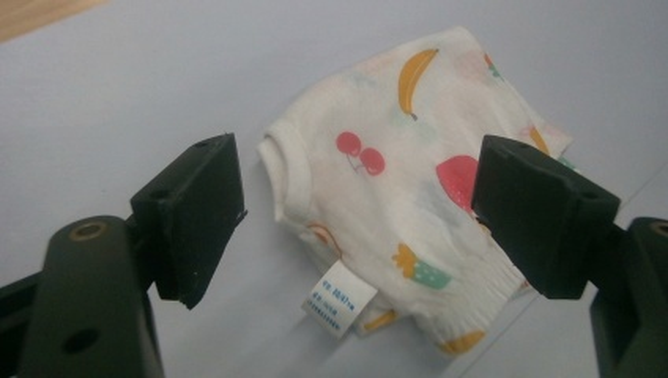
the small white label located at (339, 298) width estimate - 2.0 centimetres
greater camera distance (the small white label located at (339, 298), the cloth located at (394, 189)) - the cloth
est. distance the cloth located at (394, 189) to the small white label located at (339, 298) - 6.5 centimetres
